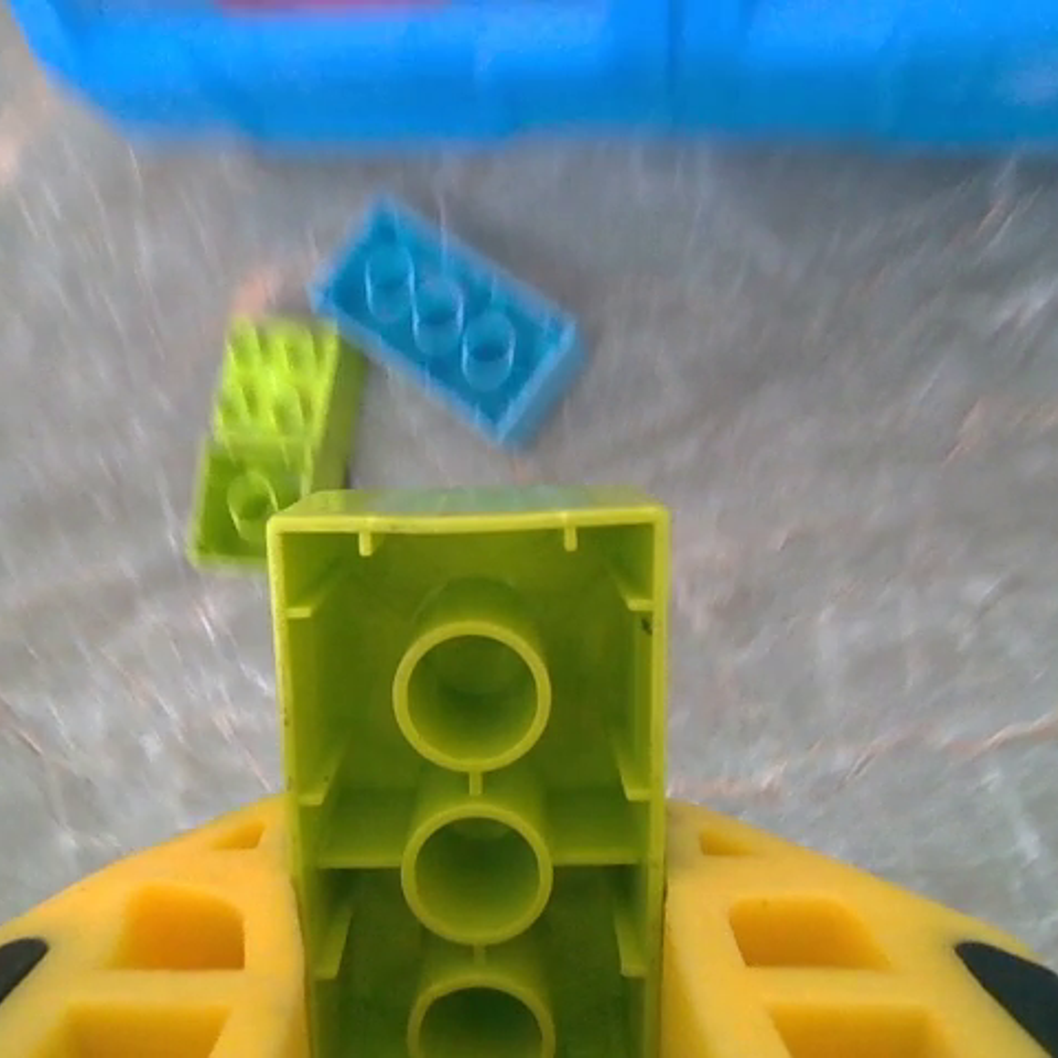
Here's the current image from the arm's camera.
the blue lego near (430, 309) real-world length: 3 inches
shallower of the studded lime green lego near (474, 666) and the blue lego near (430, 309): the studded lime green lego
